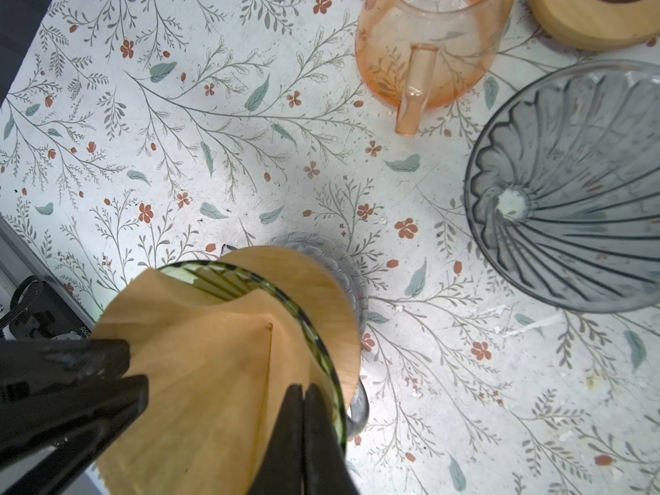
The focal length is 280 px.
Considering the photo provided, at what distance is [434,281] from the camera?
9.18 inches

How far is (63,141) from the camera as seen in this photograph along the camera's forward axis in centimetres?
28.4

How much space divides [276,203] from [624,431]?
0.990 feet

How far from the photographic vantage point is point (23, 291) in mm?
294

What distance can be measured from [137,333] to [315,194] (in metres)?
0.17

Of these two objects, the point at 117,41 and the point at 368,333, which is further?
the point at 117,41

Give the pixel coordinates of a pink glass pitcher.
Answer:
(423, 42)

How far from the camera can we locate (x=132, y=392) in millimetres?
84

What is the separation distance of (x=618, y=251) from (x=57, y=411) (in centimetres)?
24.4

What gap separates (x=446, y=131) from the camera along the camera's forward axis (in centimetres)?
22.9

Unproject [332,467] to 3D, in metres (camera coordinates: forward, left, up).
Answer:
(0.062, 0.000, -0.045)

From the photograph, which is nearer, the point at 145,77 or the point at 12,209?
the point at 145,77

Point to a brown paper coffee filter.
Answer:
[201,364]

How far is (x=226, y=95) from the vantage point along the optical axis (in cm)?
25.5

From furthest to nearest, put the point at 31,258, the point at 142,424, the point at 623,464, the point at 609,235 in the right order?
the point at 31,258 > the point at 623,464 > the point at 609,235 > the point at 142,424

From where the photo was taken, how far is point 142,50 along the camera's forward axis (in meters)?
0.27

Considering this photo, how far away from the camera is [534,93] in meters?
0.15

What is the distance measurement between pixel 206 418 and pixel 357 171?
0.19 m

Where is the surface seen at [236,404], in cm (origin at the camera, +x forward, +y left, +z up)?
(12.5, 4.3, -6.7)

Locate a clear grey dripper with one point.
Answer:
[587,192]
